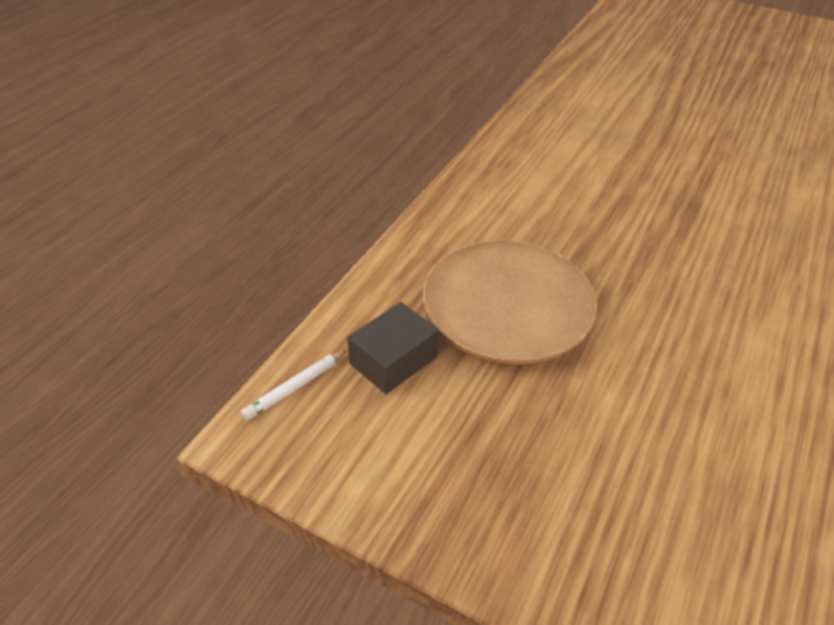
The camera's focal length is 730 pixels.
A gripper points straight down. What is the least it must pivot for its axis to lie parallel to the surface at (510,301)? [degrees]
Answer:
90
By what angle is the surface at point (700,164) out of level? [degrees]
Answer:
0
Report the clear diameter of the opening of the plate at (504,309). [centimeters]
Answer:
16.8
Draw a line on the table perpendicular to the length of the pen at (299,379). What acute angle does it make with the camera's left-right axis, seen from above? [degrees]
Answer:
47
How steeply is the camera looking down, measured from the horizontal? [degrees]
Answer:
45
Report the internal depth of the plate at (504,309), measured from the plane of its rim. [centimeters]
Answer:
1.8
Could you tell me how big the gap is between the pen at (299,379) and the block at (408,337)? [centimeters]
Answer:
0.8
